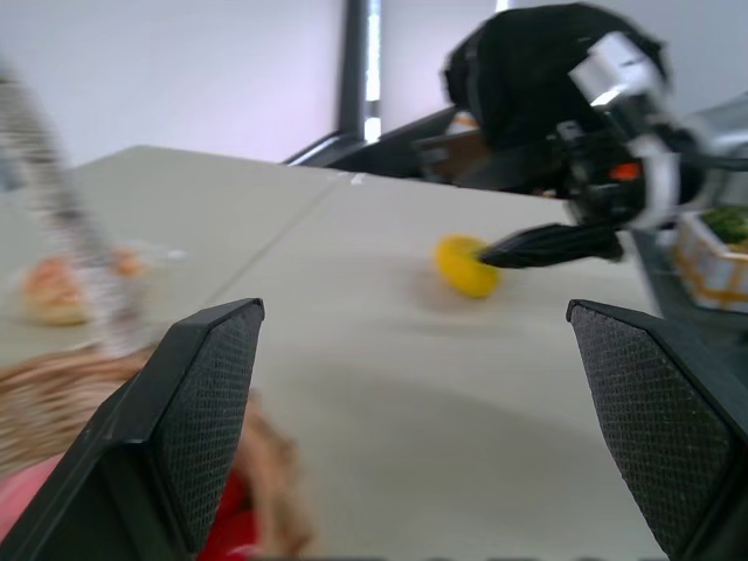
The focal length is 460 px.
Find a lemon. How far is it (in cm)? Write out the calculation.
Pixel: (464, 264)
Endpoints: (452, 235), (480, 299)
Span in pixels = √((480 - 452)² + (299 - 235)²) = 70 px
True span ≈ 6.4 cm
Depth = focal length · true span / span in pixels = 460 · 6.4 / 70 = 42.1 cm
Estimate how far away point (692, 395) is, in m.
0.06
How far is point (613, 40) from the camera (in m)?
0.26
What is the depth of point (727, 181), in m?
0.27
